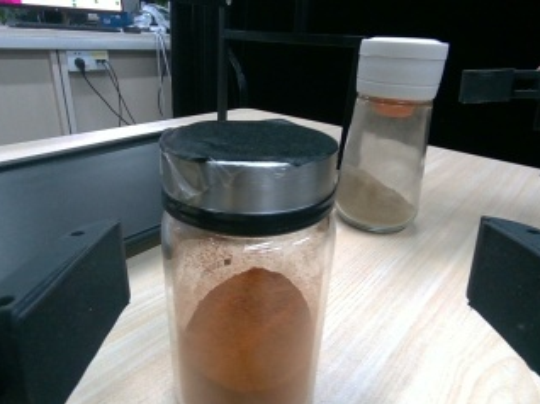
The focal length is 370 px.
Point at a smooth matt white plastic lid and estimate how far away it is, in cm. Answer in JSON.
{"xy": [401, 63], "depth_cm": 20.5}
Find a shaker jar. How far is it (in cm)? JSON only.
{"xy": [248, 175], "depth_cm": 8.1}
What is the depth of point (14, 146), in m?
0.418
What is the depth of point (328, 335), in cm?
16.4
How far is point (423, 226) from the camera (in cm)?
27.0
